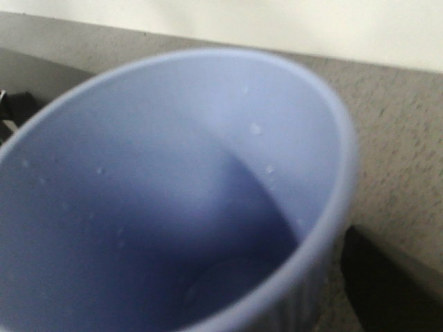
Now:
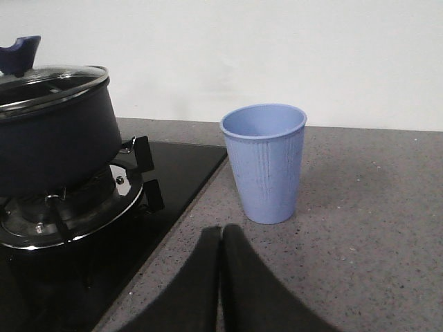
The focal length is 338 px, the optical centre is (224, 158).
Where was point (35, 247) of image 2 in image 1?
out of view
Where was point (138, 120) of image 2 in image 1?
[125, 32]
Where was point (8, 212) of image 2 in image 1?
out of view
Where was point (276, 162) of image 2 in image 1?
out of view
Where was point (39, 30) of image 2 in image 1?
out of view
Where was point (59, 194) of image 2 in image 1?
out of view
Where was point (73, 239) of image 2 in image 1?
out of view
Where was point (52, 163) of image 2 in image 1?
out of view
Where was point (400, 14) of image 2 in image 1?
out of view
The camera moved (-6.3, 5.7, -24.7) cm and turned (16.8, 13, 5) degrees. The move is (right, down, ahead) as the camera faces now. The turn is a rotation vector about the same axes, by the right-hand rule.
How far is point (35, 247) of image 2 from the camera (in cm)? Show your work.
In image 1: out of view, so can't triangulate
Depth by eye ≈ 34.2 cm
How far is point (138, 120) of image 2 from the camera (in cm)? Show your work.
In image 1: (125, 32)
Lens distortion: small
With the camera's turn undone = (125, 32) rotated by (-16.8, -13, -5) degrees = (36, 143)
Disparity in x = 36 − 138 = -102 px
Pixels from centre = 36 − 224 = -188 px
Depth = (focal length × move right − pixels from centre × move ahead) / disparity = (338 × (-6.3) − (-188) × (-24.7)) / (-102) = (-2129.4 − 4643.6) / (-102) = -6773 / (-102) = 66.4 cm
